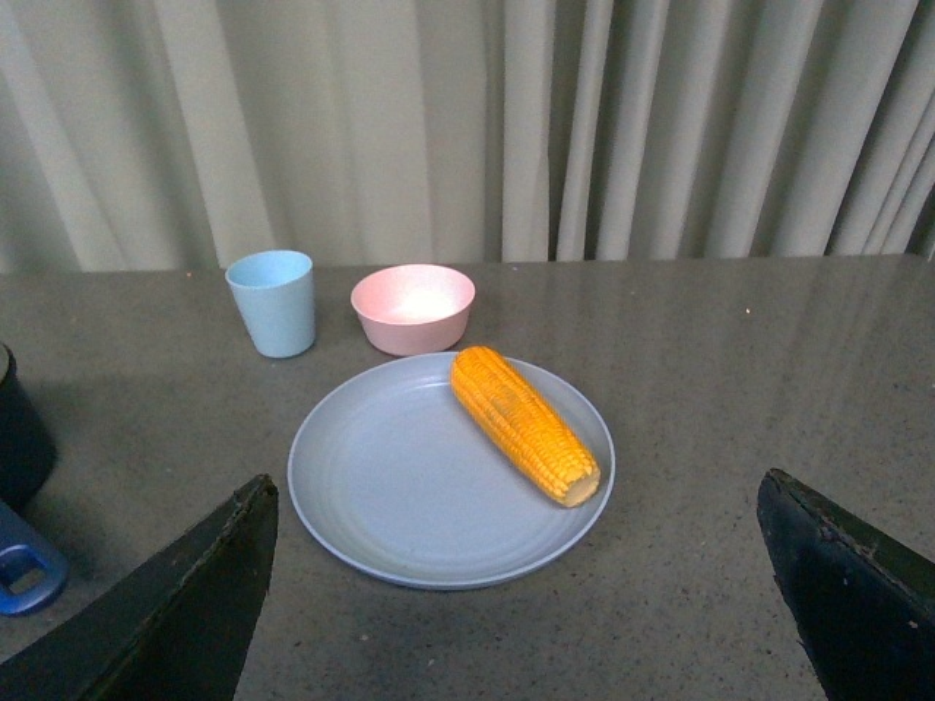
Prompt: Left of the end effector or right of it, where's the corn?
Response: right

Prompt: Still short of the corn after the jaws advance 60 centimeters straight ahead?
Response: No

